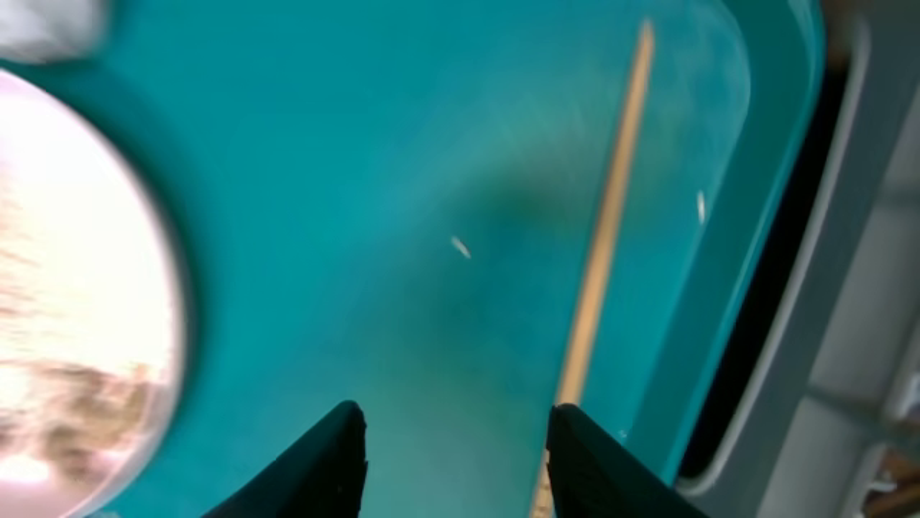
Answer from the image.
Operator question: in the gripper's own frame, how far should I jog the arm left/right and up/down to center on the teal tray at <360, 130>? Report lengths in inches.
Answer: Left: 1.5 inches and up: 1.6 inches
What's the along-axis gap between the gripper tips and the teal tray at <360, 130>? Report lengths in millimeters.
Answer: 110 millimeters
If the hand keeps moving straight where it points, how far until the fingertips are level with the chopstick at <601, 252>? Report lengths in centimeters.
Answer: 8.6 centimeters
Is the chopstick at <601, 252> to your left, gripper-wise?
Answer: No
